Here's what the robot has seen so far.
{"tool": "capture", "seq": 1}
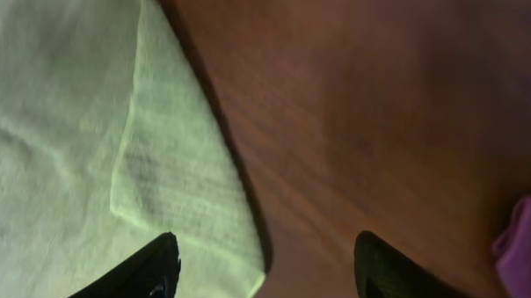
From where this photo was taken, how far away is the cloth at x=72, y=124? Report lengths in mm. I'd say 227 millimetres.
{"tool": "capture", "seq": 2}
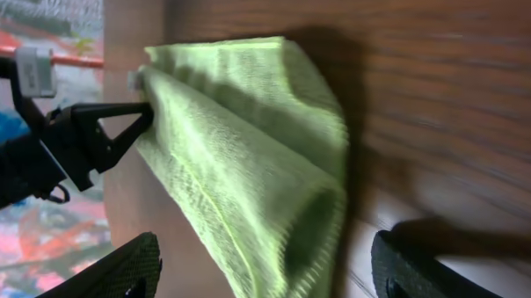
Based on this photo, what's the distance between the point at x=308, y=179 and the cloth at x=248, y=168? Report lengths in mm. Just about 26 millimetres.
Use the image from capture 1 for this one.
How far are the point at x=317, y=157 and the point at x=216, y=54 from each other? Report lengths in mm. About 121 millimetres.
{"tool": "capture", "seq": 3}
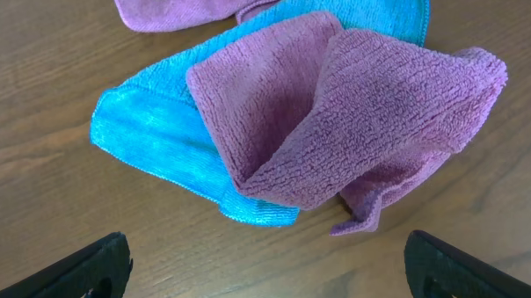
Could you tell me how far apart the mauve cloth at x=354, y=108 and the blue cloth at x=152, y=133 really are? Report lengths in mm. I get 168 millimetres.
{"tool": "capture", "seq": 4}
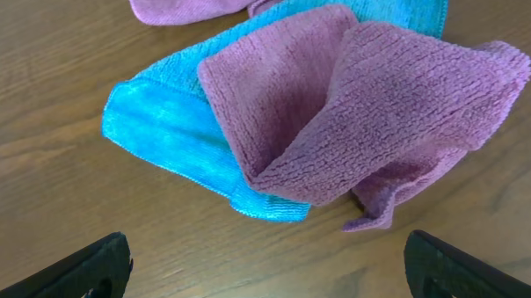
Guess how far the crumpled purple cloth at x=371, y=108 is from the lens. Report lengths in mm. 145 millimetres or so.
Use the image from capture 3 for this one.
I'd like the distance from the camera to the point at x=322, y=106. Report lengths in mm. 152 millimetres or so.
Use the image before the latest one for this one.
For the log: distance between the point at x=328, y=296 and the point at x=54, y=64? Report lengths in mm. Just about 319 millimetres.
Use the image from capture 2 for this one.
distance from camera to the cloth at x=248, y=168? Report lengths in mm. Its depth is about 114 millimetres.
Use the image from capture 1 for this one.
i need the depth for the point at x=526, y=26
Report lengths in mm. Depth: 254 millimetres.
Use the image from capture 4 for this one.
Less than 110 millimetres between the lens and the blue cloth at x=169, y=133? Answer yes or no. No.
